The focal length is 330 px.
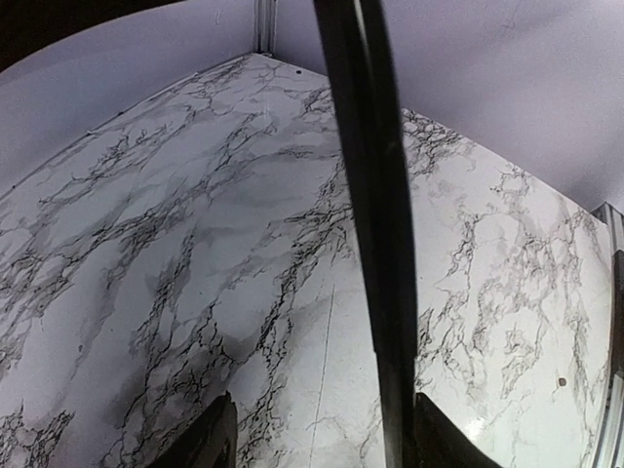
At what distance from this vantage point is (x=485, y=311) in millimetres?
269

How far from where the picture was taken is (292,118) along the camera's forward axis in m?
0.424

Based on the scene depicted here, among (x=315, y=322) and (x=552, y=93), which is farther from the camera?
(x=552, y=93)

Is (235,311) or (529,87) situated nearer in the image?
(235,311)

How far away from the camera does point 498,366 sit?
23.7cm

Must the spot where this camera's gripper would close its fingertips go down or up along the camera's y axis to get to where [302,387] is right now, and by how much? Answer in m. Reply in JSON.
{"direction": "down", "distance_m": 0.052}

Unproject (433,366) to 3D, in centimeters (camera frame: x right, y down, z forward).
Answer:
(9.1, 9.9, 23.6)

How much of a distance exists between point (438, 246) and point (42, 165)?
0.516 metres

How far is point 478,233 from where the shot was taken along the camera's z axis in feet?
1.071

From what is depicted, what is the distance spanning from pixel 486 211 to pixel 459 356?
18.7cm

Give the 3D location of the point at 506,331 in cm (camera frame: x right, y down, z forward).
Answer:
(17.1, 8.2, 25.8)

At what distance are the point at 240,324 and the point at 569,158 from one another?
1.759 feet

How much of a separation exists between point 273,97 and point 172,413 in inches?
16.80

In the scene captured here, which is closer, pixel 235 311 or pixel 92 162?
pixel 235 311

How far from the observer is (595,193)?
0.418m

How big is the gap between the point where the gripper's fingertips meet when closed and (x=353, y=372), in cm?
14.6

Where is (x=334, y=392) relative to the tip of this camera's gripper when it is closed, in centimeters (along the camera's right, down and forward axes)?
(1.1, 5.6, 12.7)

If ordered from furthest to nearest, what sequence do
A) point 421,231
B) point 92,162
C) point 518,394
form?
point 92,162 → point 421,231 → point 518,394

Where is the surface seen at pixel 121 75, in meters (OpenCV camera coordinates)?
(-0.308, -0.258, 0.408)

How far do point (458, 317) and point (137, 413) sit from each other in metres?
0.270

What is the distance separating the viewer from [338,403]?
0.706ft

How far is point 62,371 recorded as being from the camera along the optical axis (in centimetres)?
19.8

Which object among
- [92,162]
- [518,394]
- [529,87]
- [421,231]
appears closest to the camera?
[518,394]

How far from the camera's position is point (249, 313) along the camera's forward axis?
252 mm

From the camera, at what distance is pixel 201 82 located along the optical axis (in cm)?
48.2

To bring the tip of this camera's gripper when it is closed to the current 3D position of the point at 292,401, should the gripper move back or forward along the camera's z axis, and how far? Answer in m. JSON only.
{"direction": "forward", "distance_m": 0.121}

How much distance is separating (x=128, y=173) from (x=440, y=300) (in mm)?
363
